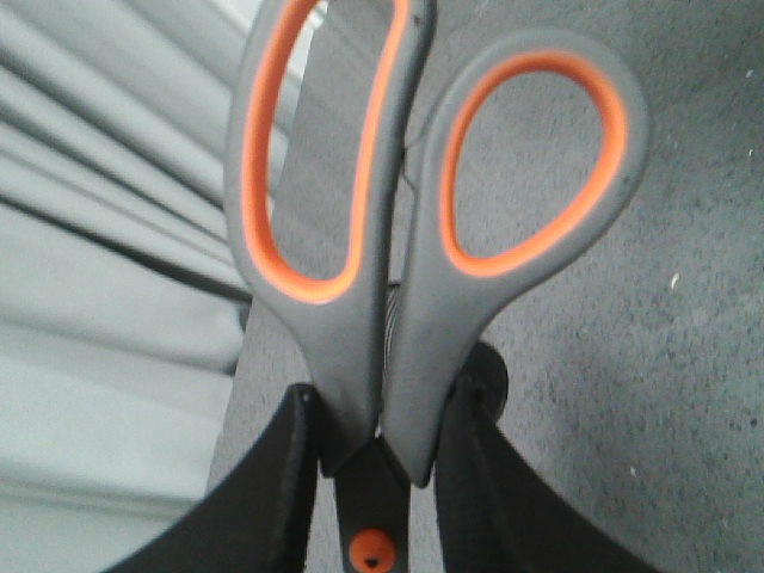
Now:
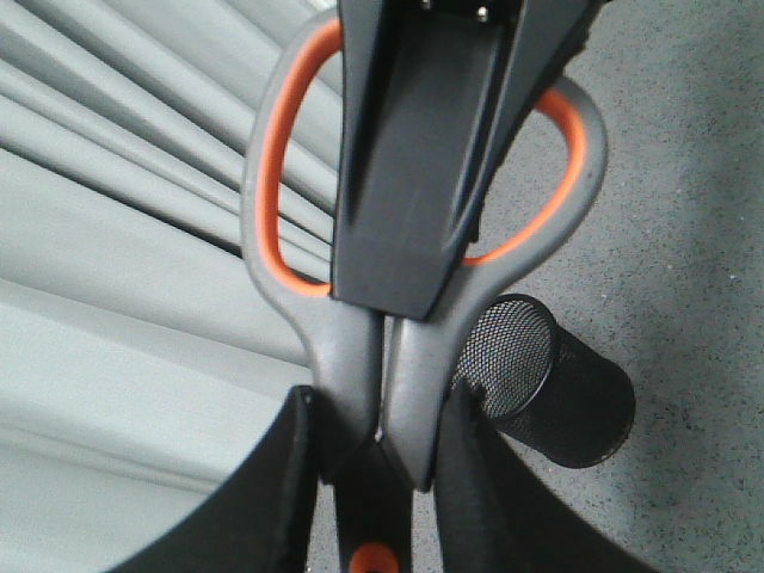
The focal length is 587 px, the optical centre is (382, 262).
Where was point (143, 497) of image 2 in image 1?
[11, 509]
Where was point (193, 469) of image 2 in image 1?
[68, 477]
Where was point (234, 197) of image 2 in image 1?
[111, 189]
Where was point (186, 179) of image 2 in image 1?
[55, 169]
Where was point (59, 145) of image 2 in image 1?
out of view
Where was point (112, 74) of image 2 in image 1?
out of view
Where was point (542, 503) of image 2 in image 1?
on the gripper
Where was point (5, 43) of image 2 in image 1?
out of view
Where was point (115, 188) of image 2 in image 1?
out of view
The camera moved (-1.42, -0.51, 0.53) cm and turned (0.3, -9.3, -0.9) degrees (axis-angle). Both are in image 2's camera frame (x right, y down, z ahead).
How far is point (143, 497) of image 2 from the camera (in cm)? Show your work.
Same point in image 1: (11, 509)
Lens distortion: small
Without the rotation = (11, 509) rotated by (-0.3, 9.3, 0.9) degrees = (129, 487)
Parallax in x = 129 - 143 = -14 px
Pixels from centre = 129 - 382 = -253 px
Depth = (focal length * move right - pixels from centre * move ahead) / parallax = (587 * (-1.42) - (-253) * 0.53) / (-14) = (-833.54 - (-134.09)) / (-14) = -699.45 / (-14) = 50.0 cm
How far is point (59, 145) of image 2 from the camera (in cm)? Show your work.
Same point in image 1: out of view, so can't triangulate
Depth by eye: about 53.7 cm
